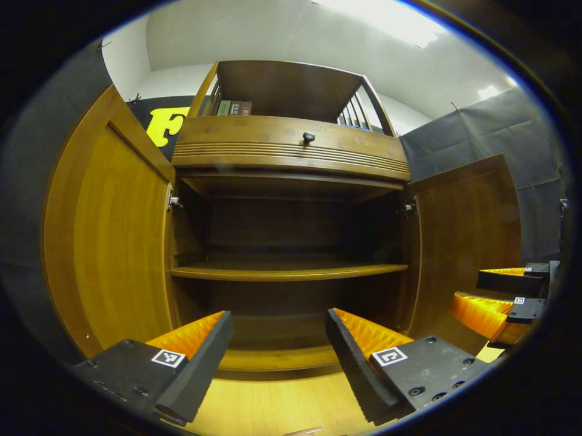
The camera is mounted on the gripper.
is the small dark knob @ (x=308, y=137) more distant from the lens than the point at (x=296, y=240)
no
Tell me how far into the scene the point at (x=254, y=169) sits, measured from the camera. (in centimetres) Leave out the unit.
37.1
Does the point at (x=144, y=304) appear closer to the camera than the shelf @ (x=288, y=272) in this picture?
yes
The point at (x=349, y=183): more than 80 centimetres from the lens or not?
no
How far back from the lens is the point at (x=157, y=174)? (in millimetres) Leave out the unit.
252
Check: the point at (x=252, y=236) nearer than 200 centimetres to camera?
yes
